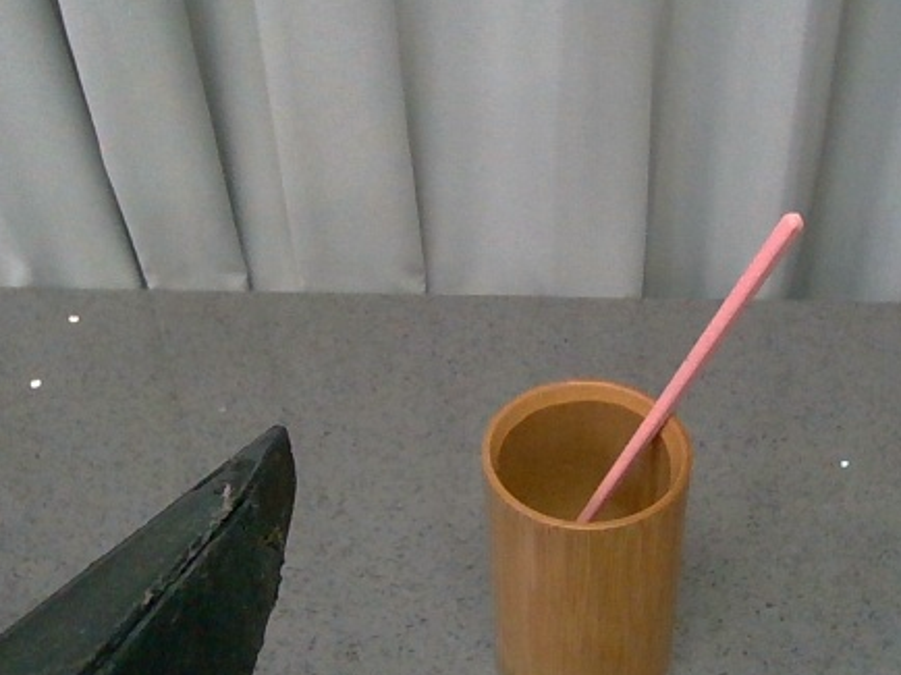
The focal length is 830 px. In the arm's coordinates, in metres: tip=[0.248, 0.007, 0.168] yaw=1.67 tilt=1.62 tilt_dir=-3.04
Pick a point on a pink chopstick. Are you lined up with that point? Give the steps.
Pink chopstick: pixel (704, 347)
Where the gripper would land if lowered vertically: below the picture
Error right in the picture ≈ 0.046 m
Error up in the picture ≈ 0.184 m
Picture right, in the arm's axes = (cos(yaw), sin(yaw)) = (cos(1.67), sin(1.67)) = (-0.099, 0.995)
Picture up, in the arm's axes = (-sin(yaw), cos(yaw)) = (-0.995, -0.099)
Move = error right × picture right + error up × picture up = 0.046 × (-0.099, 0.995) + 0.184 × (-0.995, -0.099) = (-0.188, 0.028) m
Target = tip + move = (0.248, 0.007) + (-0.188, 0.028) = (0.060, 0.035) m
Distance to move = √((-0.188)² + 0.028²) = 0.190 m
Lined up (within 0.02 m)? 0.190 ≥ 0.02, so no
